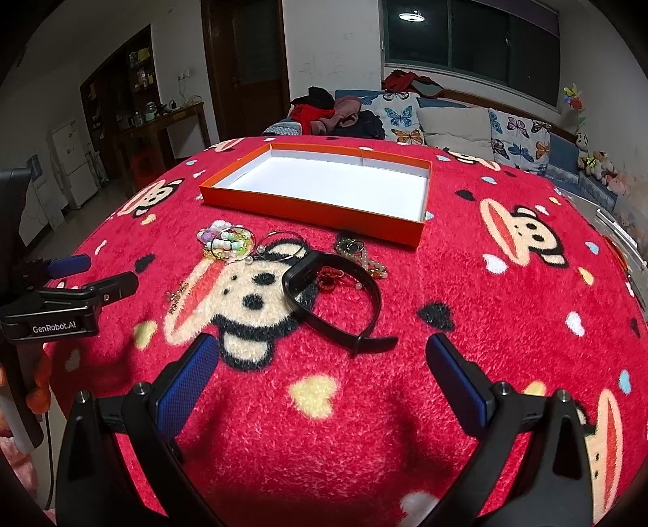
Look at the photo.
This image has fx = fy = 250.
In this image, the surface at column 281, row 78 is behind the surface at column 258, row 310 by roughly 1.53 m.
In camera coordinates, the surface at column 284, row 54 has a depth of 1.53 m.
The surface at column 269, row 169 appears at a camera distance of 0.40 m.
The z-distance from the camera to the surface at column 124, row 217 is 0.34 m.
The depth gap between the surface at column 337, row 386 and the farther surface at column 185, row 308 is 0.05 m.
